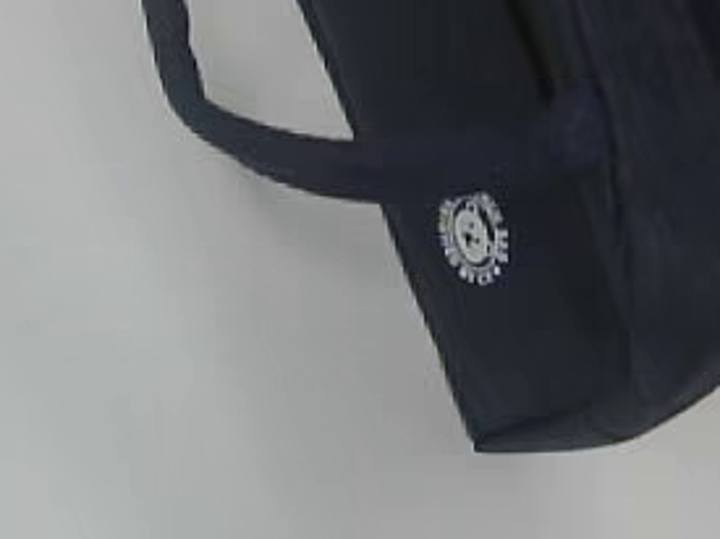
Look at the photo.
**Question:** Camera-to-point (x=142, y=393) range in mm?
**Answer:** 479

**Question:** how far point (x=223, y=467) from point (x=383, y=249)
In mm, please.
**Answer:** 103

**Question:** How far away does point (x=132, y=197) sit from the point where this was shot in mm?
**Answer:** 495

